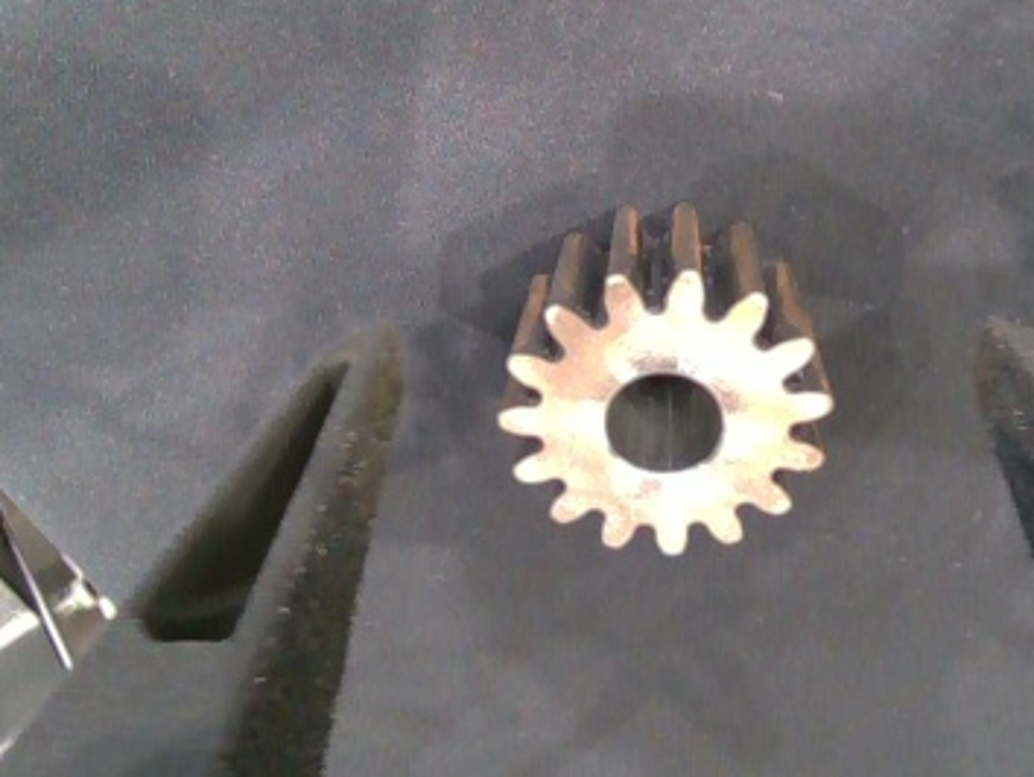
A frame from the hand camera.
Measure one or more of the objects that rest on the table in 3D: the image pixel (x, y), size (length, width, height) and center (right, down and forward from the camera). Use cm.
metal gear: [667, 387]; [4.0, 3.8, 2.7]; [1.9, -0.4, 12.5] cm

